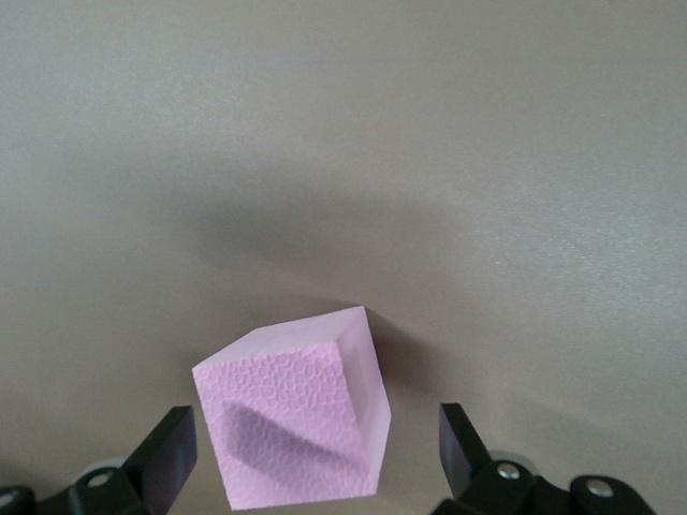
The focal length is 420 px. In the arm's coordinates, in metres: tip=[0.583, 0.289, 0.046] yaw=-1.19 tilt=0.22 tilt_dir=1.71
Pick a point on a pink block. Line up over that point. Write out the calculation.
Pink block: pixel (295, 430)
Where the gripper would land: (318, 410)
Gap right in the image ≈ -0.006 m
Gap up in the image ≈ -0.004 m
Image right, in the arm's axes = (cos(yaw), sin(yaw)) = (cos(-1.19), sin(-1.19)) = (0.372, -0.928)
Image up, in the arm's axes = (-sin(yaw), cos(yaw)) = (0.928, 0.372)
Move = gap right * image right + gap up * image up = -0.006 * (0.372, -0.928) + (-0.004) * (0.928, 0.372) = (-0.006, 0.004) m
New position = tip + move = (0.583, 0.289) + (-0.006, 0.004) = (0.577, 0.293) m
Length of the move = sqrt((-0.006)^2 + 0.004^2) = 0.007 m
Lined up already (within 0.02 m)? 0.007 < 0.02, so yes
